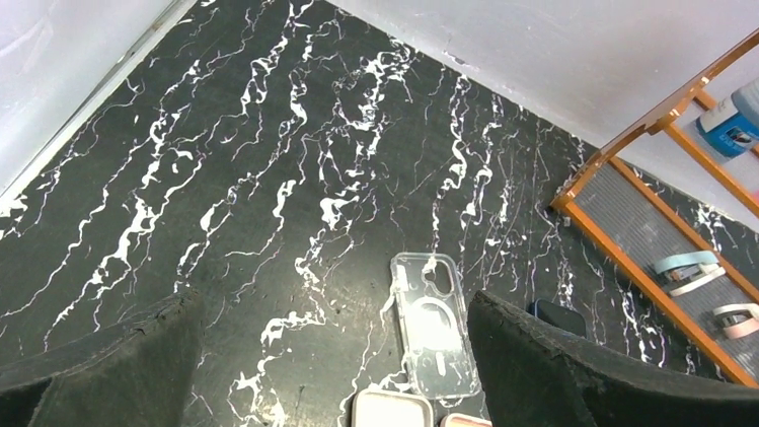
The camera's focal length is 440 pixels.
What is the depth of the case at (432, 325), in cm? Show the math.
True span ≈ 15.2 cm
Edges: (419, 254), (446, 397)
Span in the image = √((446 − 419)² + (397 − 254)²) = 146 px
Distance from the camera = focal length × true span / span in the image = 440 × 15.2 / 146 = 45.8 cm
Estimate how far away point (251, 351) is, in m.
0.380
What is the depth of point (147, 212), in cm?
40.5
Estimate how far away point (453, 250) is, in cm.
50.9
